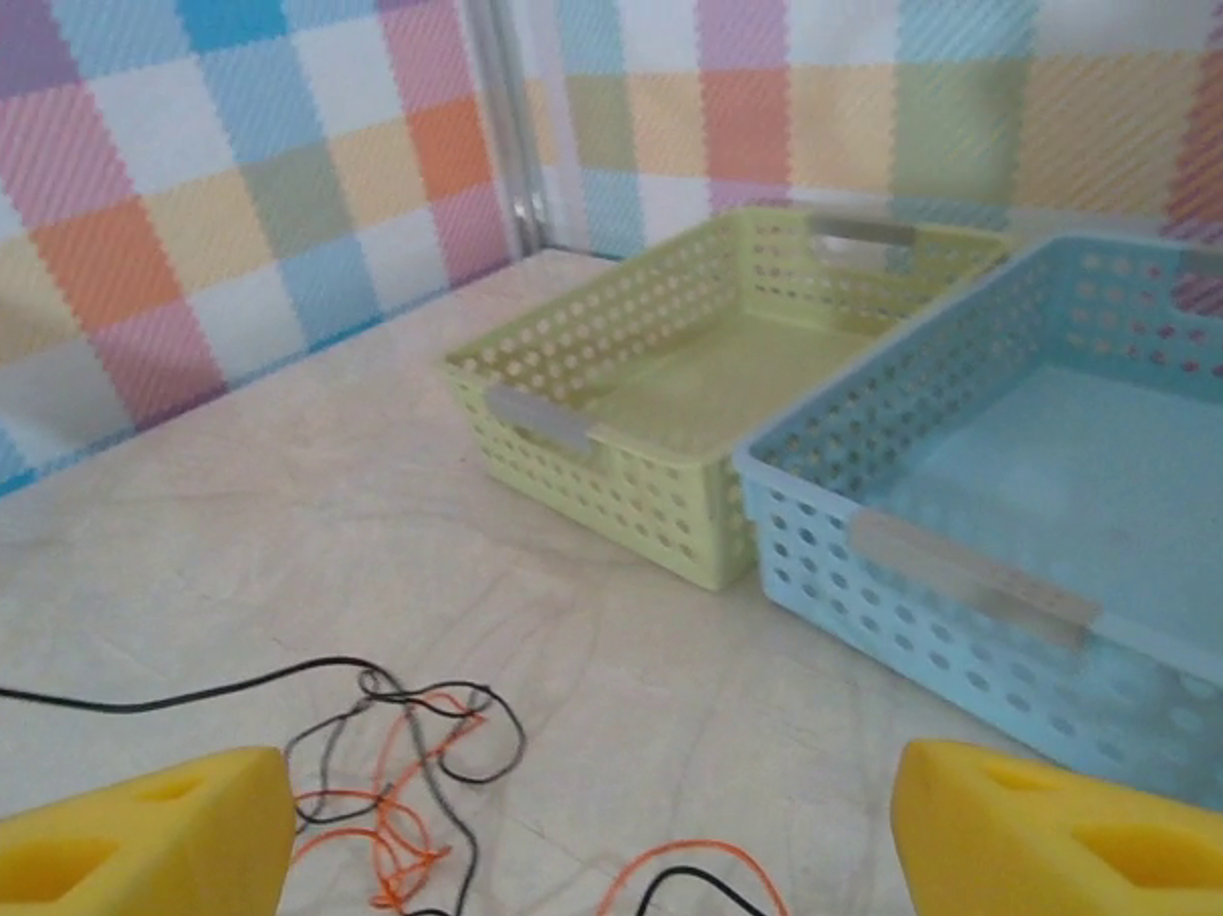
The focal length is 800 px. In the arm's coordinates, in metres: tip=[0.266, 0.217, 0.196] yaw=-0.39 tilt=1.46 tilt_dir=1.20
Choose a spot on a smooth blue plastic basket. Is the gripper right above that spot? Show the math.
Smooth blue plastic basket: at (993, 505)
Where the gripper would land: below the picture
Gap right in the picture ≈ 0.177 m
Gap up in the picture ≈ 0.265 m
Picture right, in the arm's axes = (cos(yaw), sin(yaw)) = (cos(-0.39), sin(-0.39)) = (0.925, -0.380)
Picture up, in the arm's axes = (-sin(yaw), cos(yaw)) = (0.380, 0.925)
Move = gap right * picture right + gap up * picture up = 0.177 * (0.925, -0.380) + 0.265 * (0.380, 0.925) = (0.264, 0.178) m
Target = tip + move = (0.266, 0.217) + (0.264, 0.178) = (0.530, 0.395) m
Length of the move = sqrt(0.264^2 + 0.178^2) = 0.318 m
Lined up (within 0.02 m)? 0.318 >= 0.02, so no
